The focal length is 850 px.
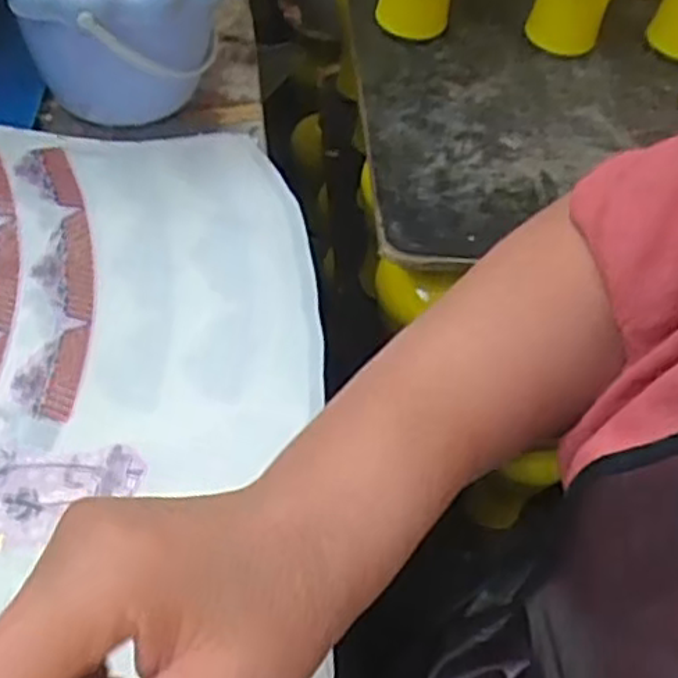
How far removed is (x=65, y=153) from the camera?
54.4 cm

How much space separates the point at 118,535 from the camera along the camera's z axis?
8.55 inches

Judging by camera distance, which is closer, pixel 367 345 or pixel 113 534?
pixel 113 534

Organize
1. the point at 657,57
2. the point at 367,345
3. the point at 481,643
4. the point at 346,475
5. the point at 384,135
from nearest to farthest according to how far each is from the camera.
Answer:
1. the point at 346,475
2. the point at 481,643
3. the point at 384,135
4. the point at 657,57
5. the point at 367,345

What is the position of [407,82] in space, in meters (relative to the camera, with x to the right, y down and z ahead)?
(0.062, -0.235, 0.783)

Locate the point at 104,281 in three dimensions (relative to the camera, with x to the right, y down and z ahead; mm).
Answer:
(-136, -33, 487)

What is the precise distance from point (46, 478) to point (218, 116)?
309 mm

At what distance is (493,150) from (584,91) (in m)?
0.152

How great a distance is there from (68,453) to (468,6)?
2.320ft

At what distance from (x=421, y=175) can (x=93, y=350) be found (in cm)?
34.4

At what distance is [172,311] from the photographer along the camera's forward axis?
485 millimetres

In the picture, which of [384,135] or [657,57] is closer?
[384,135]

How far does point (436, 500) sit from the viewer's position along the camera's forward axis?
28.5 cm

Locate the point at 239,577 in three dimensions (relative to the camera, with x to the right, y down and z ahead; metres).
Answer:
(-0.027, 0.064, 0.227)

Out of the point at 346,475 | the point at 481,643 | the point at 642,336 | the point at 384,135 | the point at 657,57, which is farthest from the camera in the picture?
the point at 657,57

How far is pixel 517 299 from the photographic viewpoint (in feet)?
1.109

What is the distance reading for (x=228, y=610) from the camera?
223mm

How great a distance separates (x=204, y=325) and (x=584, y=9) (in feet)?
1.794

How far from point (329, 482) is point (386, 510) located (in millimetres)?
20

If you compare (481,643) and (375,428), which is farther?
(481,643)

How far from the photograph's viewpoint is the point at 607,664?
244 mm

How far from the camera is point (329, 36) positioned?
4.322 ft

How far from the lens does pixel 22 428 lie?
0.421m
